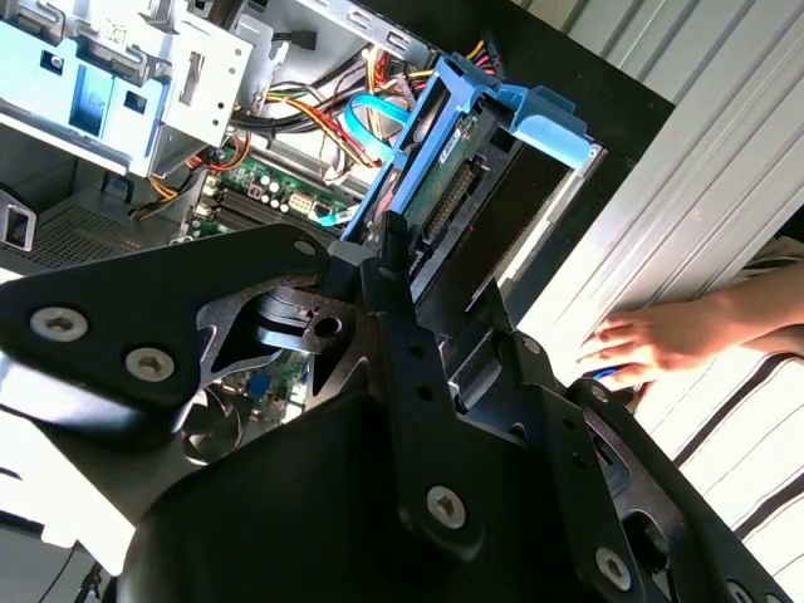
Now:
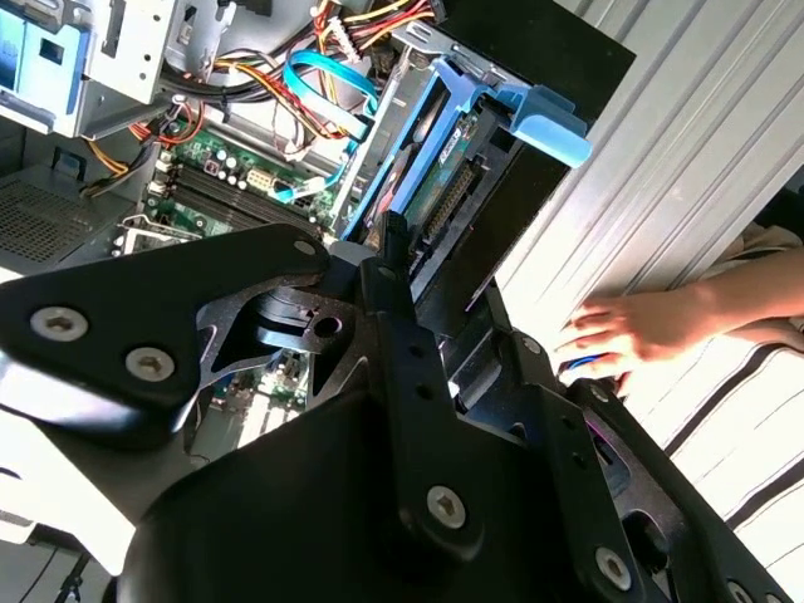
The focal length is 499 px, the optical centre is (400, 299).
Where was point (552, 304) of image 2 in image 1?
[575, 318]
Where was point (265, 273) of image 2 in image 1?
on the gripper
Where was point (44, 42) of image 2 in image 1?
[129, 94]
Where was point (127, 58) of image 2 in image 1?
[202, 106]
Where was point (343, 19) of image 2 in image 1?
[408, 74]
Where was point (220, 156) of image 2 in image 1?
[263, 181]
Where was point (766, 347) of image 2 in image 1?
[776, 356]
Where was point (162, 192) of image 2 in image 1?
[207, 215]
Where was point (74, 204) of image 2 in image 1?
[126, 227]
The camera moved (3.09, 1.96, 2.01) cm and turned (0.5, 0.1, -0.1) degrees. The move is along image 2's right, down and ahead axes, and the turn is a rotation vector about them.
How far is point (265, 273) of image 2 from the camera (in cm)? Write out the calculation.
Match in image 1: it moves with the camera, so can't triangulate
Depth ≈ 9.8 cm
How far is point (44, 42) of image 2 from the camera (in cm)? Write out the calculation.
Match in image 1: (129, 94)
Lens distortion: small
Without the rotation = (129, 94) rotated by (-0.5, -0.1, 0.1) degrees = (129, 98)
Shift in x = 129 − 44 = 85 px
Pixels from centre = 129 − 400 = -271 px
Depth = (focal length × move right − pixels from centre × move ahead) ÷ shift = (499 × 3.09 − (-271) × 2.01) ÷ 85 = (1541.91 − (-544.71)) ÷ 85 = 2086.62 ÷ 85 = 24.5 cm
